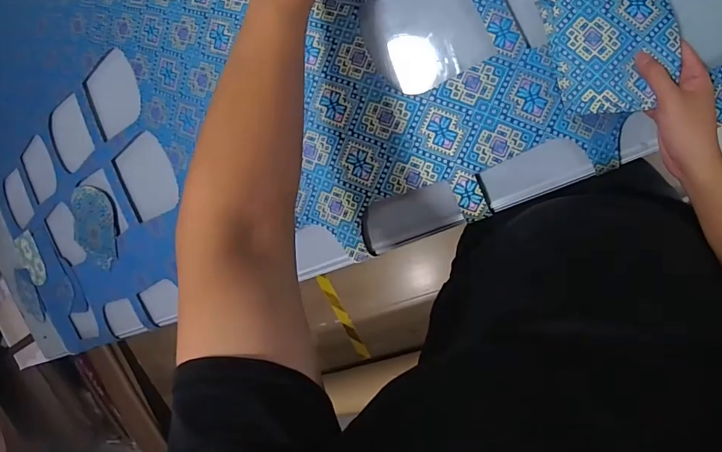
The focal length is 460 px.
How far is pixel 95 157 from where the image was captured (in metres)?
0.69

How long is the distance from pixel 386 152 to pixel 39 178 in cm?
73.8

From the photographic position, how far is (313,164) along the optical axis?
21.55 inches

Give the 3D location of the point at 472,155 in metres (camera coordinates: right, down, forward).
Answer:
(0.120, -0.076, 0.481)

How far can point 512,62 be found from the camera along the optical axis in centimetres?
43.4

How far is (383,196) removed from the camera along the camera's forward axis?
53.4 centimetres

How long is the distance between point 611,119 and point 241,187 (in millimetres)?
364

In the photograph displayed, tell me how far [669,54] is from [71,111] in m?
0.87

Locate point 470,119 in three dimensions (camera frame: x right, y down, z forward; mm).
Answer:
(116, -113, 470)

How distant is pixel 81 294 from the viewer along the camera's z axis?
83.4 centimetres

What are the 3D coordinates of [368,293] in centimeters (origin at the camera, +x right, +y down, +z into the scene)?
(2.7, 25.0, 169.0)

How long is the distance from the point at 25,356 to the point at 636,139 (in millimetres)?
1623

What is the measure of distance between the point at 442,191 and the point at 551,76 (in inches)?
6.92

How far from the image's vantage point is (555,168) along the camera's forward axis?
0.46 m

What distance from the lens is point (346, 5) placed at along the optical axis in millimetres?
467

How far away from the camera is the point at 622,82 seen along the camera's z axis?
38.2 centimetres

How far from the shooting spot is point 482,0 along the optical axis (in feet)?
1.38
